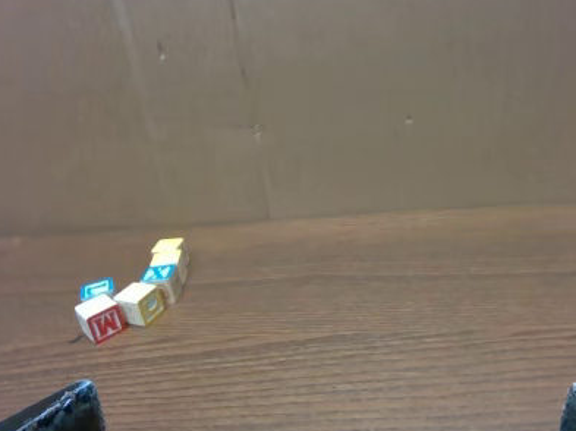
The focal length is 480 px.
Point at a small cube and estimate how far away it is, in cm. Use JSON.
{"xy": [142, 302], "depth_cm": 44.9}
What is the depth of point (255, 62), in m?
0.57
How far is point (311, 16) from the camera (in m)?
0.54
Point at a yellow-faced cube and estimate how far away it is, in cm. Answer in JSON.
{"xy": [175, 258], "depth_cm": 51.2}
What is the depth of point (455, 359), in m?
0.37
